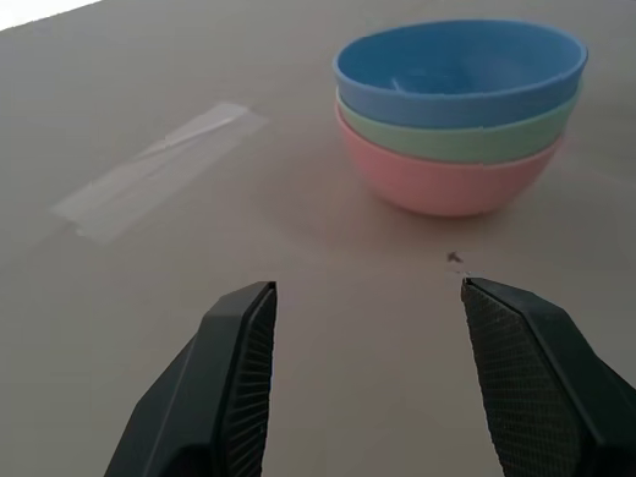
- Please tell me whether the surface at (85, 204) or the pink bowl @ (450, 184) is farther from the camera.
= surface at (85, 204)
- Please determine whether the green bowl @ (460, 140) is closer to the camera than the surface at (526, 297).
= no
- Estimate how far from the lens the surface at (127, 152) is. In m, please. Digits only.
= 0.376
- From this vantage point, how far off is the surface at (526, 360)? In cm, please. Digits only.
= 7.1
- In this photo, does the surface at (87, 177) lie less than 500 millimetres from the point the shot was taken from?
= yes
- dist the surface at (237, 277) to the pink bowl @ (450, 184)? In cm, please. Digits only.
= 12.5
